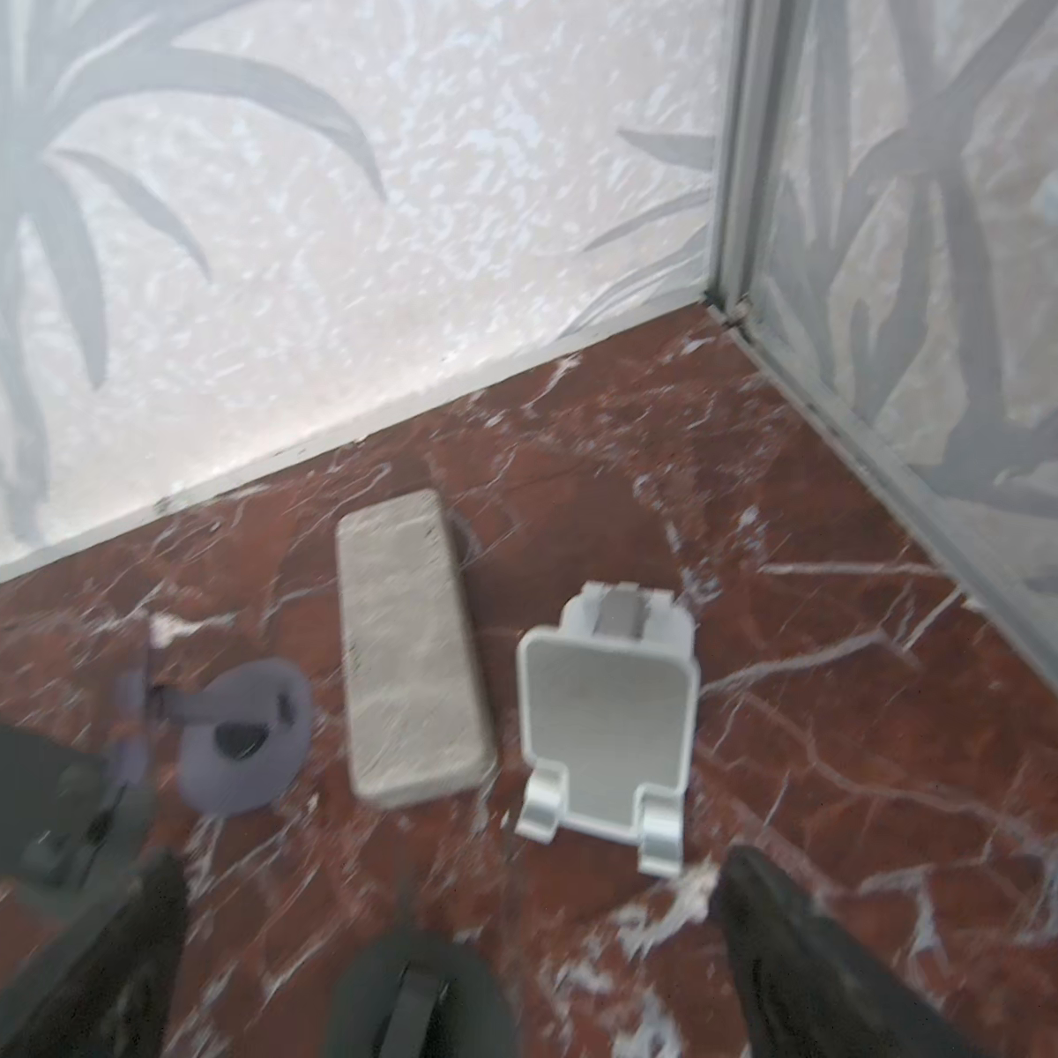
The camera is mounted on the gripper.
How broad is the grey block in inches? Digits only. 2.7
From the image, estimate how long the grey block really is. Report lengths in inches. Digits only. 6.3
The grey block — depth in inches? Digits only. 11.0
